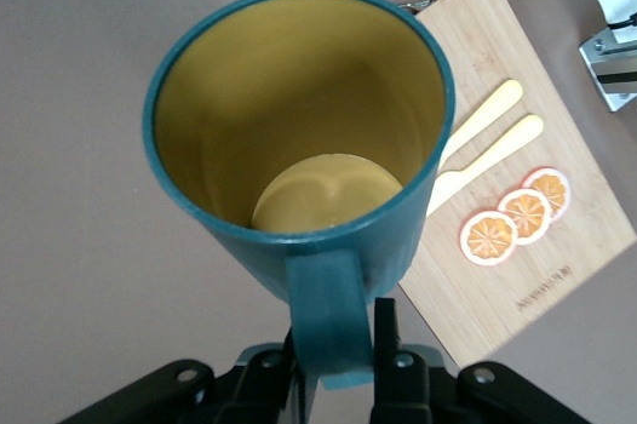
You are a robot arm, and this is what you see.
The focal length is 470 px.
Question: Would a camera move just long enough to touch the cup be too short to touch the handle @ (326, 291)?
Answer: no

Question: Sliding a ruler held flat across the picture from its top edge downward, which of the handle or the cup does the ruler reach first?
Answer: the cup

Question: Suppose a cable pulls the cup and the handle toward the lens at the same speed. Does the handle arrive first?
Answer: yes

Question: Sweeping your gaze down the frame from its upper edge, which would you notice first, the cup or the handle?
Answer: the cup

